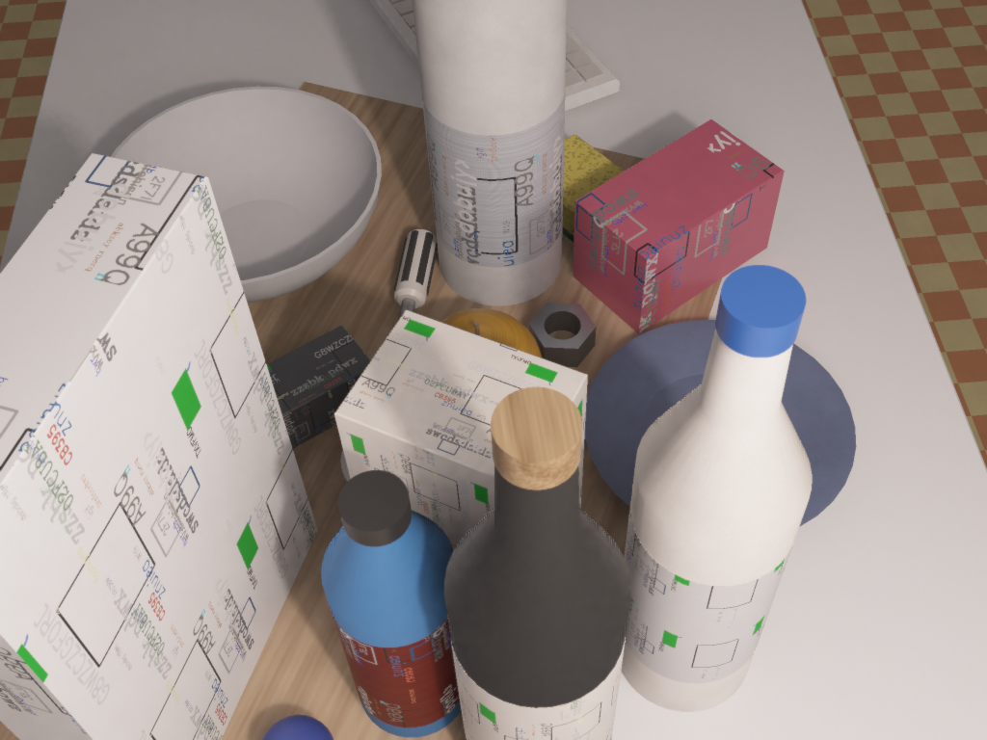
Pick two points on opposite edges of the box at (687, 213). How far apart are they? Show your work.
Real size: about 15.0 cm
Edges: (581, 284), (767, 160)
Size in pixels = sqrt((767 - 581)^2 + (284 - 160)^2) = 224 px
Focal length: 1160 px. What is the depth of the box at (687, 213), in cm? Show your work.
Depth = focal length * real size / size in pixels = 1160 * 15.0 / 224 = 77.7 cm
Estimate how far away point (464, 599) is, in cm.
45.2
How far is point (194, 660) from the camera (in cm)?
56.6
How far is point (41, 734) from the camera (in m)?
0.507
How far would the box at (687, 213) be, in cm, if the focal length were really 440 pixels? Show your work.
Depth = focal length * real size / size in pixels = 440 * 15.0 / 224 = 29.5 cm
